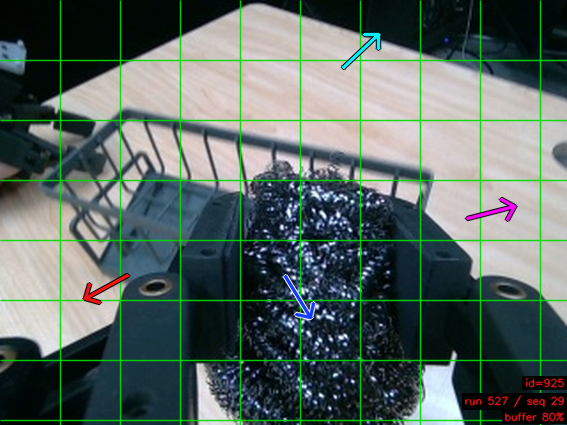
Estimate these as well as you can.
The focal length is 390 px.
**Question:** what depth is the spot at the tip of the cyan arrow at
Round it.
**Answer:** approx. 147 cm

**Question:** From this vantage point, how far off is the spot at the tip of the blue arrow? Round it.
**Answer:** approx. 8 cm

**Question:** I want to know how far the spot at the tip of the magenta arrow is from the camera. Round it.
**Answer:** approx. 33 cm

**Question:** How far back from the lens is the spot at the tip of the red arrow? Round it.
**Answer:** approx. 30 cm

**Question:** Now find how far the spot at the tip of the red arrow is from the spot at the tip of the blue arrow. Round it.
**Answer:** approx. 28 cm

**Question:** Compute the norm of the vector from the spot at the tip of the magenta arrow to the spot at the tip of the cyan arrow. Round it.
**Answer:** approx. 134 cm

